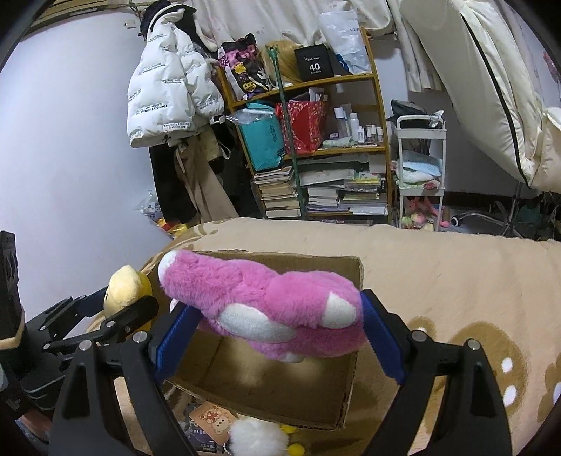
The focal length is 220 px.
The picture puts the yellow plush at pixel <126, 287> at a depth of 13 centimeters.
Looking at the spot at <202, 162> and the spot at <145, 345>, the camera sits closer to the spot at <145, 345>.
From where the picture was taken, the spot at <384, 109> is about 72 centimeters away.
The z-distance from the camera to the spot at <357, 250> is 36 centimeters.
The distance from the camera to the spot at <106, 134> is 83 centimeters.
Of the spot at <184, 244> and the spot at <305, 187>, the more distant from the viewpoint is the spot at <305, 187>.
